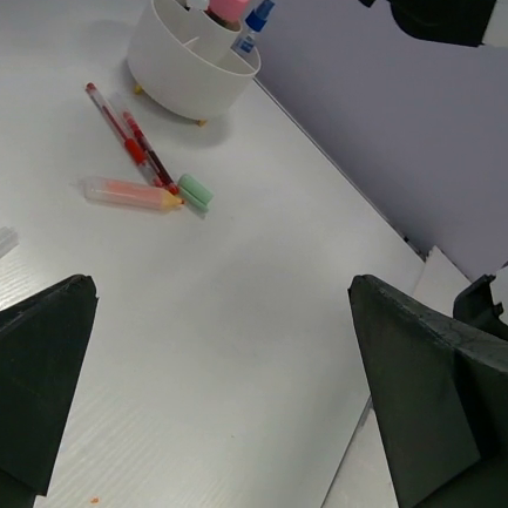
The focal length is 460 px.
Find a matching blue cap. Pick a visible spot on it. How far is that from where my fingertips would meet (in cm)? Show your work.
Where the fingertips would meet: at (221, 283), depth ≈ 14.9 cm
Matching blue cap: at (257, 18), depth ≈ 55.5 cm
Ahead = object depth - fingertip depth = 55.5 - 14.9 = 40.6 cm
Right of the fingertips ≈ 2.8 cm
Down from the fingertips ≈ -27.7 cm
Total distance = sqrt(ahead^2 + right^2 + down^2) = sqrt(40.6^2 + 2.8^2 + (-27.7)^2) = 49.2 cm
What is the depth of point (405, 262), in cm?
69.5
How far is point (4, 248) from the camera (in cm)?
34.5
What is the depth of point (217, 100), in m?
0.551
